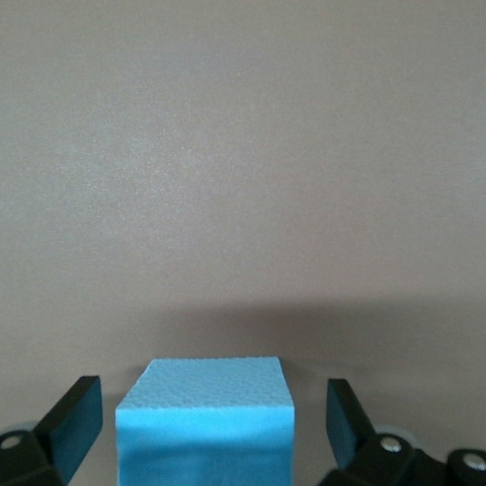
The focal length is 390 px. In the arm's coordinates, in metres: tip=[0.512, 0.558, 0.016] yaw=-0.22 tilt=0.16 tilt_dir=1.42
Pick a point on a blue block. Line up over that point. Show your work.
Blue block: at (205, 424)
Spot straight below the gripper: (217, 387)
Gap right in the image: about -0.001 m
Gap up in the image: about 0.003 m
Image right, in the arm's axes = (cos(yaw), sin(yaw)) = (cos(-0.22), sin(-0.22)) = (0.976, -0.218)
Image up, in the arm's axes = (-sin(yaw), cos(yaw)) = (0.218, 0.976)
Move = gap right * image right + gap up * image up = -0.001 * (0.976, -0.218) + 0.003 * (0.218, 0.976) = (0.000, 0.003) m
New position = tip + move = (0.512, 0.558) + (0.000, 0.003) = (0.512, 0.561) m
Distance to move = sqrt(0.000^2 + 0.003^2) = 0.003 m
Already lined up (within 0.02 m)? 0.003 < 0.02, so yes
